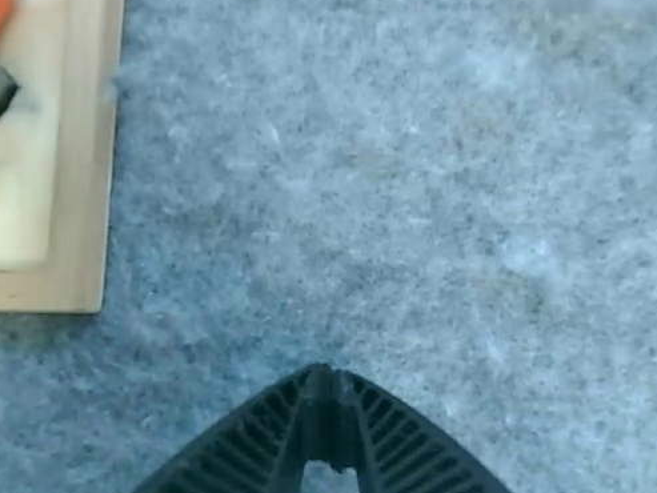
The distance between the lens and the point at x=525, y=208 is 13 cm.
Relative to the camera, the point at x=233, y=40 sits at a depth of 15 cm.
Looking through the camera, the point at x=317, y=380 is about 12 cm away.
The point at x=317, y=380 lies at a distance from the point at x=465, y=271 of about 4 cm.
Looking through the camera, the point at x=72, y=325 is about 15 cm away.
In the depth comparison of the point at x=439, y=439 and the point at x=32, y=435, the closer one is the point at x=439, y=439.
Judging by eye, the point at x=465, y=271 is 13 cm from the camera.
